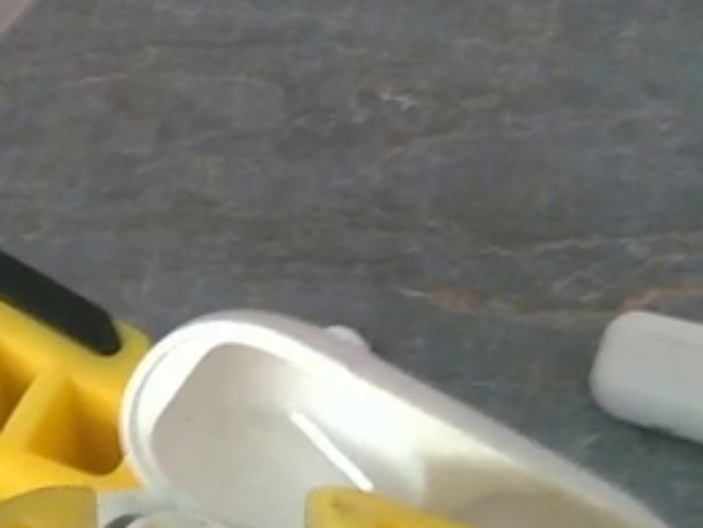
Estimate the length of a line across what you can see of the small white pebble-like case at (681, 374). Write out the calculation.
Physical size ≈ 4.2 cm
Edge pixels: (666, 430), (696, 324)
Size in pixels = √((696 - 666)² + (430 - 324)²) = 110 px
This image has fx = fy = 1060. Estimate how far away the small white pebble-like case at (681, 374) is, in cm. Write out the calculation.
Distance = focal length · physical size / size in pixels = 1060 · 4.2 / 110 = 40.5 cm
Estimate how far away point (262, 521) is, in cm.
9.8
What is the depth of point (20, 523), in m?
0.082
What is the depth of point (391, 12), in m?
0.603
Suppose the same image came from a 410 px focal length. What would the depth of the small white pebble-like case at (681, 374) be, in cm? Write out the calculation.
Distance = focal length · physical size / size in pixels = 410 · 4.2 / 110 = 15.7 cm
